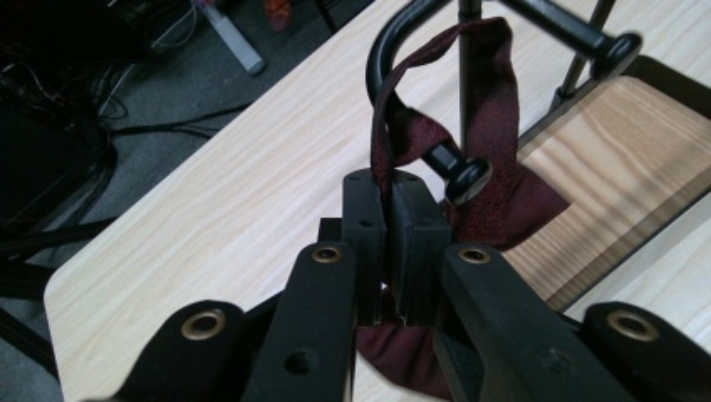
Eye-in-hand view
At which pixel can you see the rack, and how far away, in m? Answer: <384, 54>, 0.096m
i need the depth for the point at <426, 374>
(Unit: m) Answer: It's 0.238m away.
